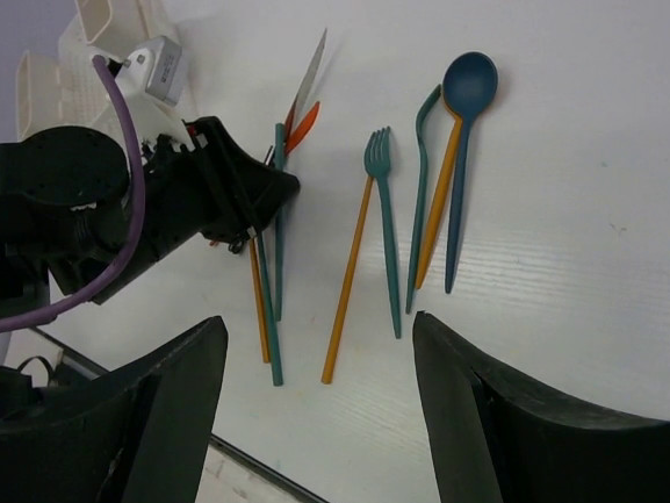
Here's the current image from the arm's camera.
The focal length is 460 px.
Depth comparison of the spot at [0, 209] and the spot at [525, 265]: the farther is the spot at [525, 265].
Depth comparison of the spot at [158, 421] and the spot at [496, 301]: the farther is the spot at [496, 301].
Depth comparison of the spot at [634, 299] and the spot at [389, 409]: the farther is the spot at [389, 409].
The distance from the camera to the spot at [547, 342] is 28.7 cm.
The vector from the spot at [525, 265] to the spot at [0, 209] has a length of 30.5 cm.
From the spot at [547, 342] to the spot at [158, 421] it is 26.1 cm.
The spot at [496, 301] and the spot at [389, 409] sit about 11.4 cm from each other.
